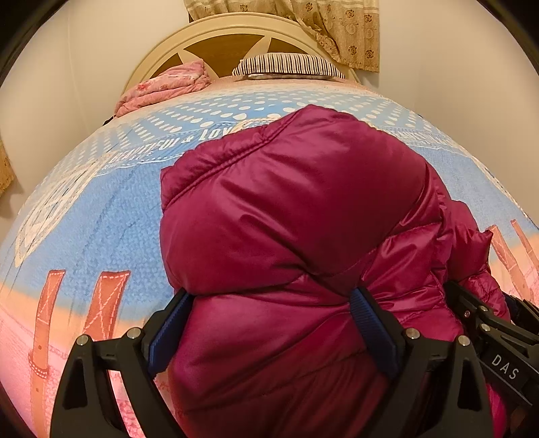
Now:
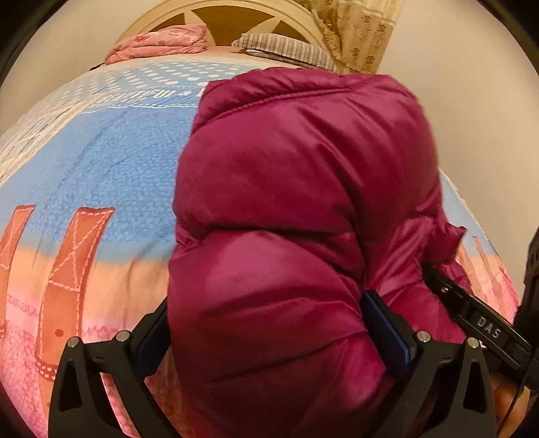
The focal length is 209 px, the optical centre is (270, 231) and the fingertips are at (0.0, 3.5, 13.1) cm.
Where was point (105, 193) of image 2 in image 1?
[122, 257]
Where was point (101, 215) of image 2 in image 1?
[120, 278]
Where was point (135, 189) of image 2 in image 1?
[146, 251]
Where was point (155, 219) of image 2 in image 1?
[163, 279]
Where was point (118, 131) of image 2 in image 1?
[129, 193]
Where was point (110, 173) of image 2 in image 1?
[124, 237]
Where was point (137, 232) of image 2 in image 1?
[150, 293]
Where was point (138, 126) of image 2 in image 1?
[146, 185]
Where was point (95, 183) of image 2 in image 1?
[113, 248]
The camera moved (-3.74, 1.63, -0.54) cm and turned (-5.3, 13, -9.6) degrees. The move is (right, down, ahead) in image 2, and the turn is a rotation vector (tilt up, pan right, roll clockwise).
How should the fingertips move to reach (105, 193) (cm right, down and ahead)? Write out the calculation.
In image 1: (122, 257)
Lens distortion: significant, but it mostly cancels in the depth
Corrected for the turn = (122, 257) rotated by (5.3, -13, 9.6) degrees = (35, 206)
Parallax in x = 35 - 105 = -70 px
Pixels from centre = 35 - 270 = -235 px
Depth = (focal length * move right - pixels from centre * move ahead) / parallax = (209 * (-3.74) - (-235) * (-0.54)) / (-70) = (-781.66 - 126.9) / (-70) = -908.56 / (-70) = 13.0 cm
Right of the camera: about -13.6 cm
Down from the camera: about -3.1 cm
Offset = (right, down, depth) - fingertips = (-13.6, -3.1, 13.0) - (0.0, 3.5, 13.1) = (-13.6, -6.6, -0.1) cm
Between the fingers? no
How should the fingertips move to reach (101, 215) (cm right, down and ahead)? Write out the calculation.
In image 1: (120, 278)
Lens distortion: too large to triangulate
Depth by eye: about 11.6 cm
Right of the camera: about -12.5 cm
Down from the camera: about -1.2 cm
Offset = (right, down, depth) - fingertips = (-12.5, -1.2, 11.6) - (0.0, 3.5, 13.1) = (-12.5, -4.7, -1.5) cm
Between the fingers? no
